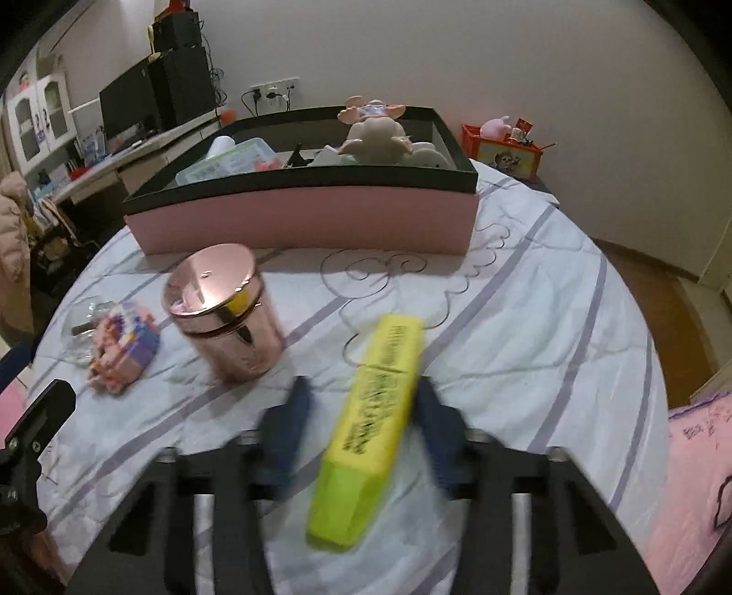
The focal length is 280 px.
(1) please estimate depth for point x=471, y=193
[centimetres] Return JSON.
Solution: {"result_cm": 14.4}
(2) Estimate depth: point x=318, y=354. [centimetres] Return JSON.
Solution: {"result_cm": 13.4}
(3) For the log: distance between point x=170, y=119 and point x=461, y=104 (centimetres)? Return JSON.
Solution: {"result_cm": 124.8}
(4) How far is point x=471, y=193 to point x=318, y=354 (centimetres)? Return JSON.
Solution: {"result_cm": 12.3}
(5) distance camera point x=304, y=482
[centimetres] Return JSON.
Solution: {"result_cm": 9.6}
